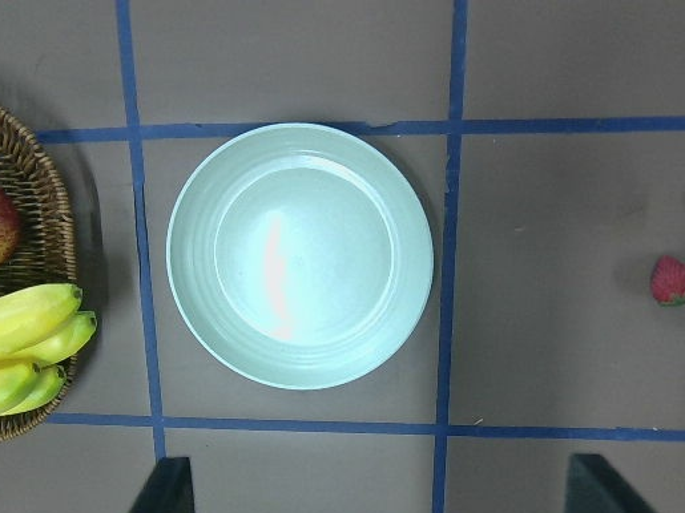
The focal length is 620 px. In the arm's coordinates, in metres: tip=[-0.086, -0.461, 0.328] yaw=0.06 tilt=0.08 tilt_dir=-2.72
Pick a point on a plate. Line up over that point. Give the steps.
Plate: at (301, 245)
Spot straight below the gripper: (389, 269)
Offset right in the picture ≈ -0.067 m
Offset up in the picture ≈ 0.019 m
Picture right, in the arm's axes = (cos(yaw), sin(yaw)) = (cos(0.06), sin(0.06)) = (0.998, 0.060)
Picture up, in the arm's axes = (-sin(yaw), cos(yaw)) = (-0.060, 0.998)
Move = offset right · picture right + offset up · picture up = -0.067 · (0.998, 0.060) + 0.019 · (-0.060, 0.998) = (-0.068, 0.015) m
New position = tip + move = (-0.086, -0.461) + (-0.068, 0.015) = (-0.154, -0.446) m
Length of the move = √((-0.068)² + 0.015²) = 0.070 m
Lined up to begin with (within 0.02 m)? 0.070 ≥ 0.02, so no
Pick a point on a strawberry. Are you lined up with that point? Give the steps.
Strawberry: at (676, 285)
Spot straight below the gripper: (389, 269)
Offset right in the picture ≈ 0.201 m
Offset up in the picture ≈ -0.010 m
Picture right, in the arm's axes = (cos(yaw), sin(yaw)) = (cos(0.06), sin(0.06)) = (0.998, 0.060)
Picture up, in the arm's axes = (-sin(yaw), cos(yaw)) = (-0.060, 0.998)
Move = offset right · picture right + offset up · picture up = 0.201 · (0.998, 0.060) + (-0.010) · (-0.060, 0.998) = (0.201, 0.002) m
New position = tip + move = (-0.086, -0.461) + (0.201, 0.002) = (0.115, -0.459) m
Length of the move = √(0.201² + 0.002²) = 0.201 m
Lined up (within 0.02 m)? 0.201 ≥ 0.02, so no
